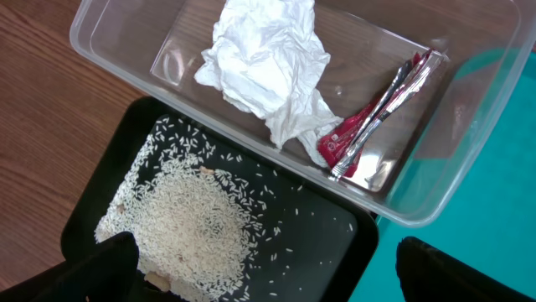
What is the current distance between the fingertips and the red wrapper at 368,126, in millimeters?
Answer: 183 mm
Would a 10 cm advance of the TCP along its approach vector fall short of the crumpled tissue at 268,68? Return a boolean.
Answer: True
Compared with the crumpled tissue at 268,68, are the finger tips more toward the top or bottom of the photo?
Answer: Bottom
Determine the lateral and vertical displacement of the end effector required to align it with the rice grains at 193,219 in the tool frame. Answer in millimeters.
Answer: Left: 82 mm, down: 124 mm
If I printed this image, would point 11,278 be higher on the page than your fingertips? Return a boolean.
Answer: False
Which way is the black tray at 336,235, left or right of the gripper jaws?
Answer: Right
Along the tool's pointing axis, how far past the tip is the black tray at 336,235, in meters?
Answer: 0.142 m
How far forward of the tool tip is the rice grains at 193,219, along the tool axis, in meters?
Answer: 0.163 m
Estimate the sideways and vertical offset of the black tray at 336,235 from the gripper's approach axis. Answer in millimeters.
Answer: Right: 69 mm, down: 127 mm
